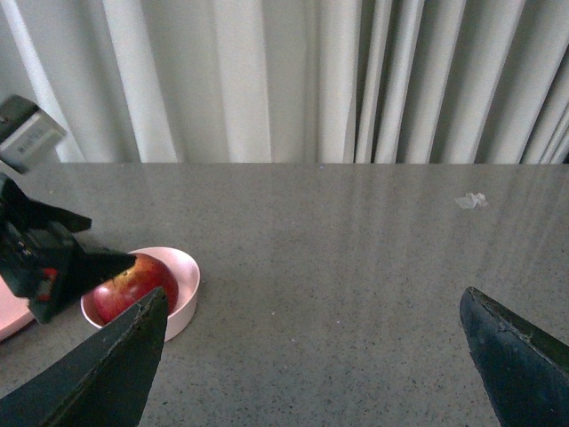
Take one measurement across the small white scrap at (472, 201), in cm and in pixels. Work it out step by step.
Real size ≈ 5.1 cm
Edges: (455, 201), (486, 201)
Size in pixels = 486 - 455 = 31 px
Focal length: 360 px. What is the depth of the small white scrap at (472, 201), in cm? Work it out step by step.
Distance from the camera = focal length · real size / size in pixels = 360 · 5.1 / 31 = 59.2 cm
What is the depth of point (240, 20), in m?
0.565
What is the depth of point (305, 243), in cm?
49.8
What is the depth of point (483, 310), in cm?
9.0
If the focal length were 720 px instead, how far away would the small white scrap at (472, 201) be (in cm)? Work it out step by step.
Distance from the camera = focal length · real size / size in pixels = 720 · 5.1 / 31 = 118.5 cm
